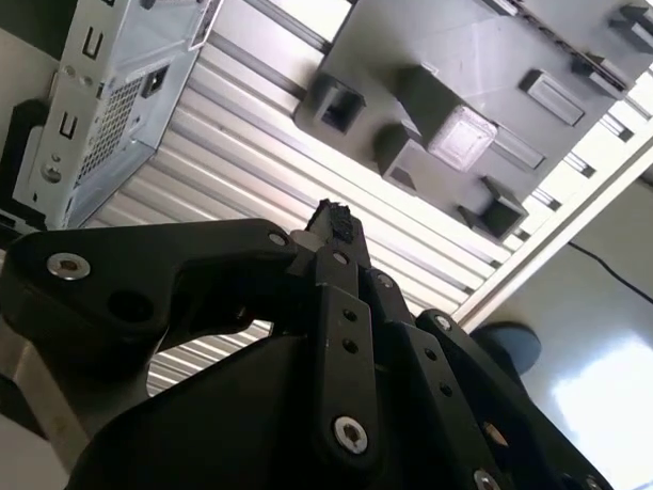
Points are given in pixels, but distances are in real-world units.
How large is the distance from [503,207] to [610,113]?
4.49 inches

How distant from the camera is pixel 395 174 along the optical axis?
1.124 ft

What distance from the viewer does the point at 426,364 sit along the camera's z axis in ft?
0.285

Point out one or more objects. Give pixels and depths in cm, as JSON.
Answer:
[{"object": "grey floor", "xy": [623, 297], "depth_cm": 152.9}]

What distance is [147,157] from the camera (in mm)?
340

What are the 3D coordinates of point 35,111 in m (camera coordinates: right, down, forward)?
(-0.128, -0.059, 0.183)

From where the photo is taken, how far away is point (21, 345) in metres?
0.068

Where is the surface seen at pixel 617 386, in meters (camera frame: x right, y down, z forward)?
(1.245, 0.608, 1.802)

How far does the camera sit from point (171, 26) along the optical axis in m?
0.217

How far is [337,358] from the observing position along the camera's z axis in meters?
0.076

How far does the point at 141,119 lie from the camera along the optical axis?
0.316 m

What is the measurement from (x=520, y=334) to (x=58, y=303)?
171.4 centimetres

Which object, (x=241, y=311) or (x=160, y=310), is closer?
(x=160, y=310)

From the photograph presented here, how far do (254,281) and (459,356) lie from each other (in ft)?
0.177

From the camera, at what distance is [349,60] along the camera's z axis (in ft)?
1.054

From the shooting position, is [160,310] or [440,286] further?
[440,286]

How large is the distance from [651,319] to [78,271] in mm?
2012

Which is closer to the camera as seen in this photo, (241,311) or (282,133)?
(241,311)
